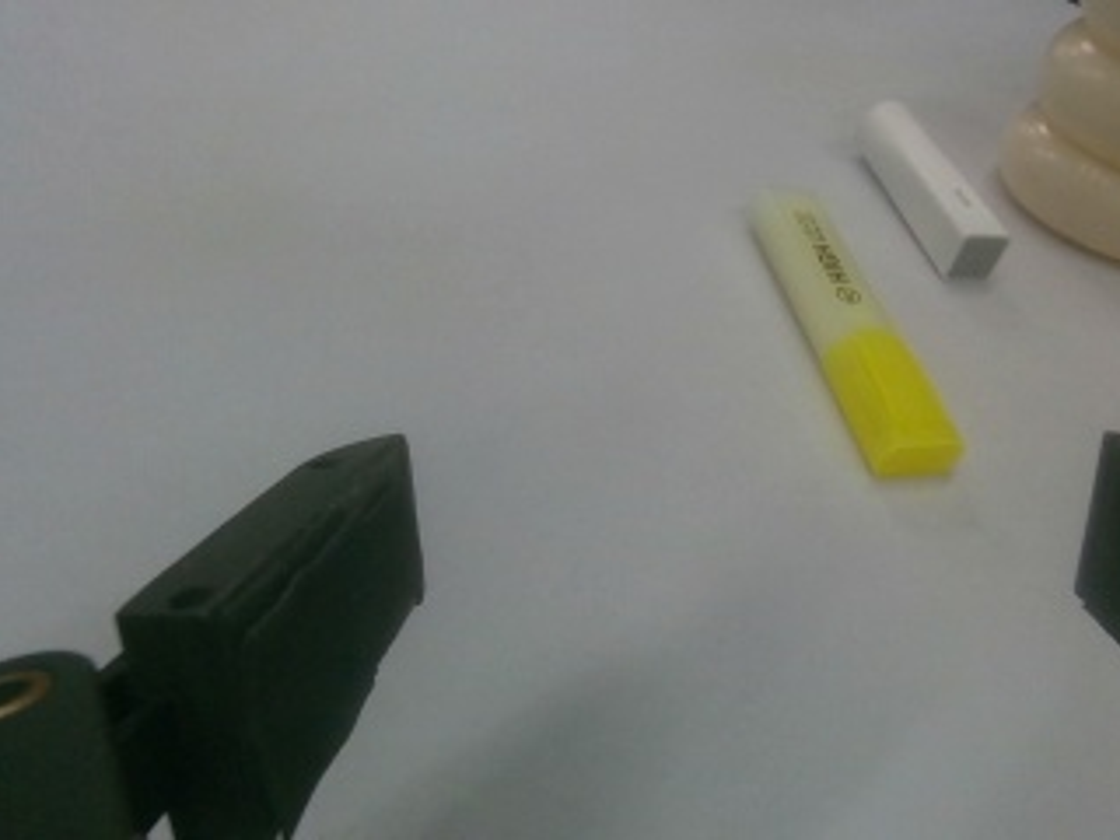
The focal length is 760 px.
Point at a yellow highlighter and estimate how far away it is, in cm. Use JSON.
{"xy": [908, 442], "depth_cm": 18.7}
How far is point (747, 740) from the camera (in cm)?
14.1
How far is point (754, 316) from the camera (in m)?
0.230
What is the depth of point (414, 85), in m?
0.293
